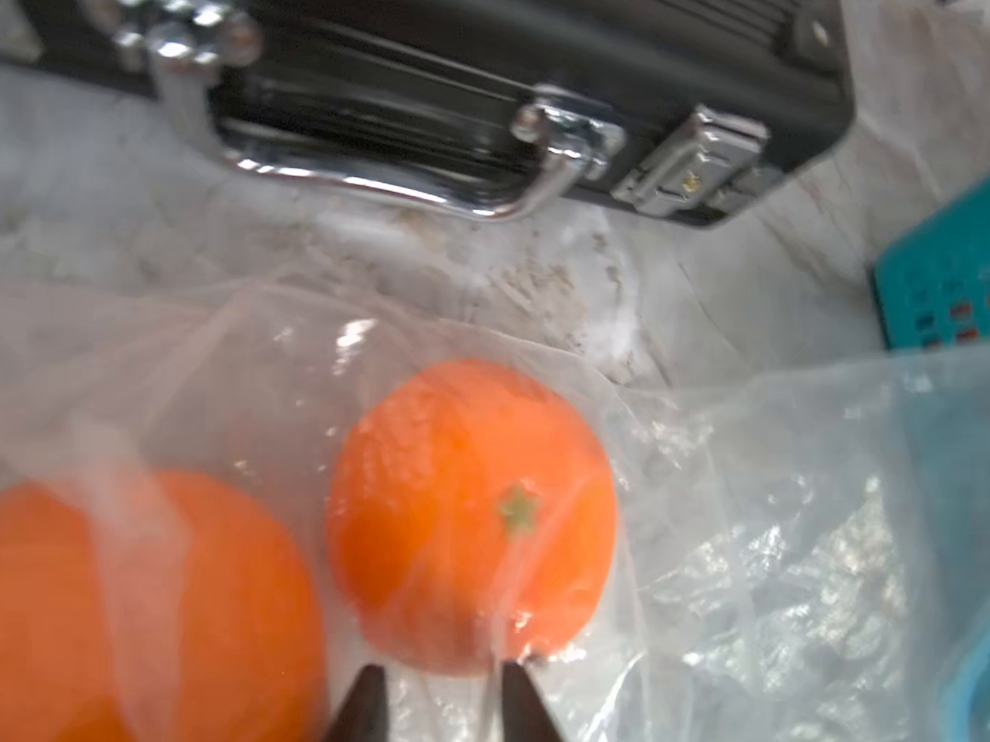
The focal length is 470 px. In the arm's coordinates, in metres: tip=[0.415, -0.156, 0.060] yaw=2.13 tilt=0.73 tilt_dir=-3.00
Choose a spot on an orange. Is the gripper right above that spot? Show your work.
Orange: at (474, 503)
Where the gripper would land: (432, 674)
Error right in the picture: about 0.007 m
Error up in the picture: about 0.033 m
Picture right, in the arm's axes = (cos(yaw), sin(yaw)) = (cos(2.13), sin(2.13)) = (-0.531, 0.848)
Picture up, in the arm's axes = (-sin(yaw), cos(yaw)) = (-0.848, -0.531)
Move = error right * picture right + error up * picture up = 0.007 * (-0.531, 0.848) + 0.033 * (-0.848, -0.531) = (-0.032, -0.012) m
Target = tip + move = (0.415, -0.156) + (-0.032, -0.012) = (0.383, -0.168) m
Distance to move = sqrt((-0.032)^2 + (-0.012)^2) = 0.034 m
Lined up (within 0.02 m)? 0.034 >= 0.02, so no
